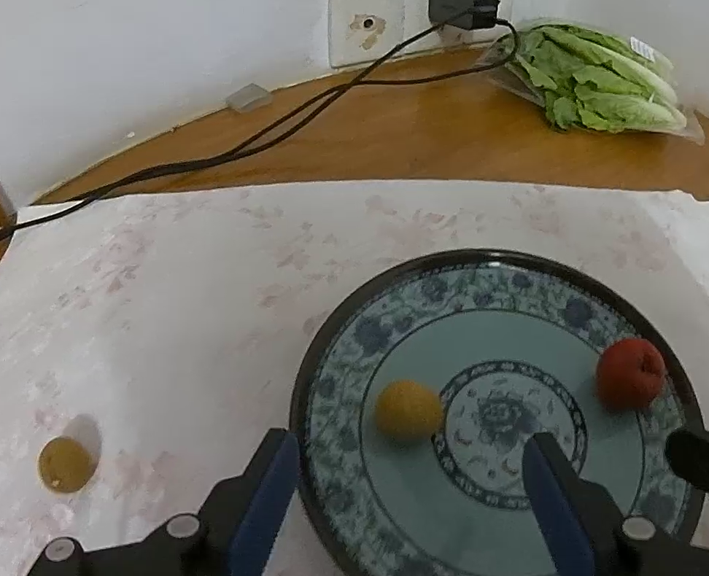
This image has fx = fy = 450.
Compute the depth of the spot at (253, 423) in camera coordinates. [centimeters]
17.6 cm
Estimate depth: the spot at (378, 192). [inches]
11.1 in
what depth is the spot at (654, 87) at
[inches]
13.1 in
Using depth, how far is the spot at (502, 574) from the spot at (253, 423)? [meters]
0.114 m
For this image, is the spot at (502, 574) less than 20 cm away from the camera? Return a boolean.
true
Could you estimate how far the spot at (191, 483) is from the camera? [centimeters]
15.8 cm
